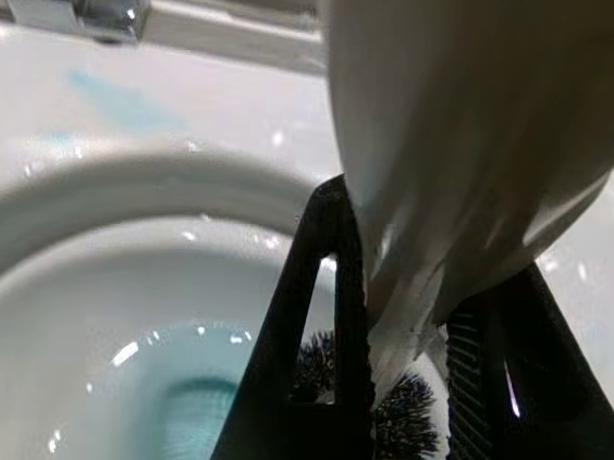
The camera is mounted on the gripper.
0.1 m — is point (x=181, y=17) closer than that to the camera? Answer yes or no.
no
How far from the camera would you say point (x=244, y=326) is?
Looks like 411 mm.
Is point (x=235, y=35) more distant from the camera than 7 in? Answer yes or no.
yes
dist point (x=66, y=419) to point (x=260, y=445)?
Roughly 344 mm in a straight line.
